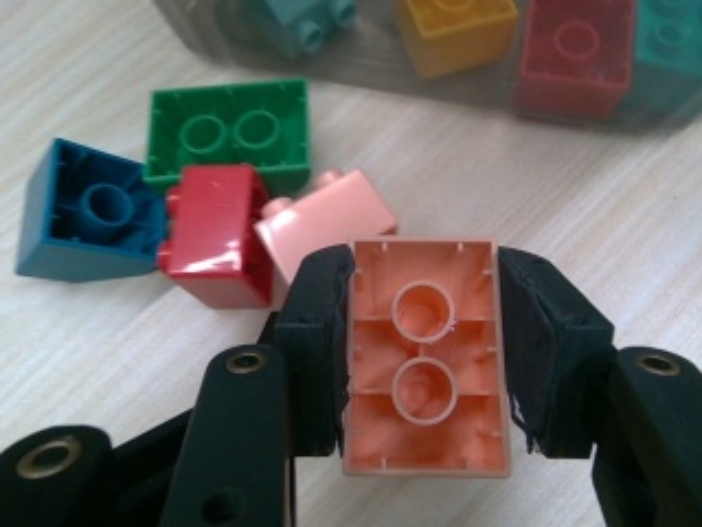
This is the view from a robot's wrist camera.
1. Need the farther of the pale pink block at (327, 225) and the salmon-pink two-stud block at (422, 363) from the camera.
The pale pink block
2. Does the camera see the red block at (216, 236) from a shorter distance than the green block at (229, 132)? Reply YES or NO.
YES
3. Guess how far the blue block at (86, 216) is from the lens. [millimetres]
138 millimetres
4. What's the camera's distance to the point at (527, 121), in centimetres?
16.3 centimetres
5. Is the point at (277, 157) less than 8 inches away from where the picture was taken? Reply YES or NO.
YES
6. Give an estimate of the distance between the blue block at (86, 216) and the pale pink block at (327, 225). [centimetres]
7.0 centimetres
